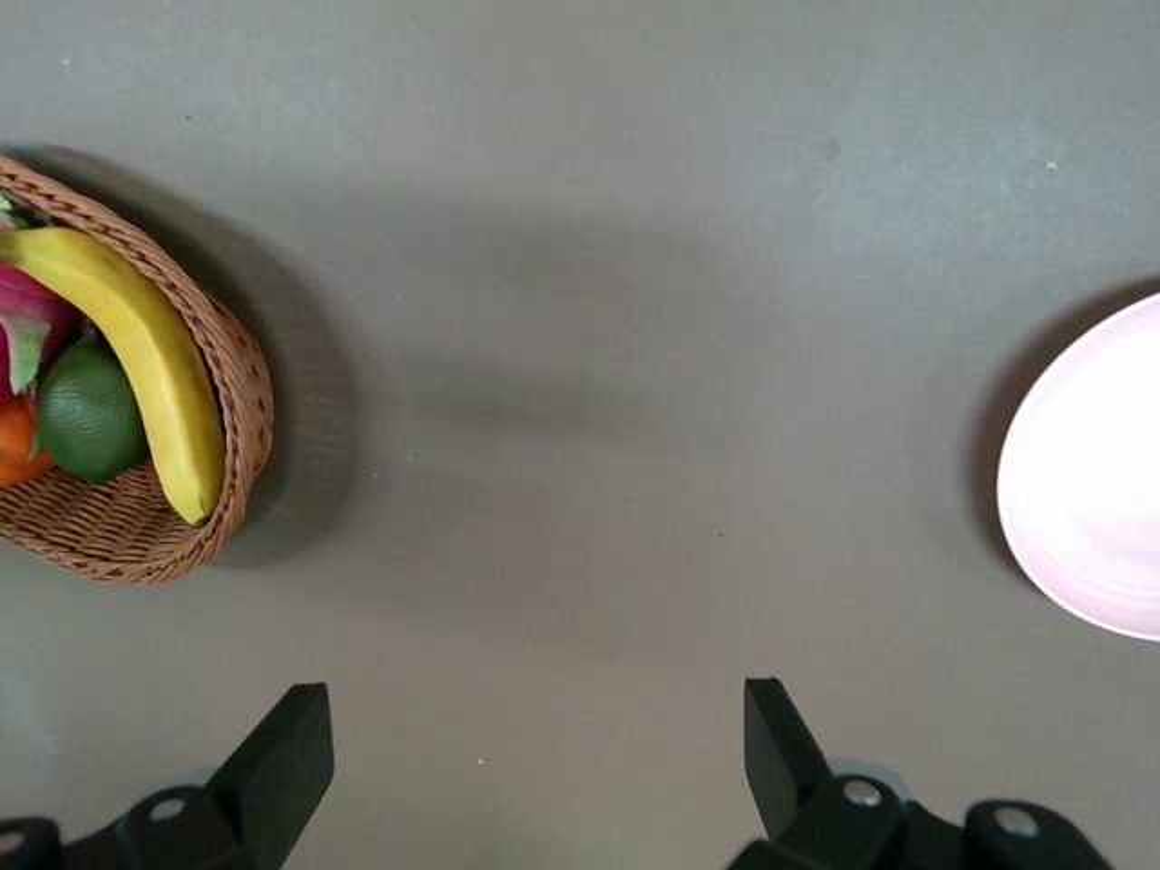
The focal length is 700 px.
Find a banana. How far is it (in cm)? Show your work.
Position in the image: (147, 334)
Edge pixels: (49, 228), (222, 478)
Span in pixels = √((222 - 49)² + (478 - 228)²) = 304 px
Real span ≈ 16.6 cm
Depth = focal length · real span / span in pixels = 700 · 16.6 / 304 = 38.2 cm
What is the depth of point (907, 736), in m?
0.46
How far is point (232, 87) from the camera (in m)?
0.41
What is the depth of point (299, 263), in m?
0.44
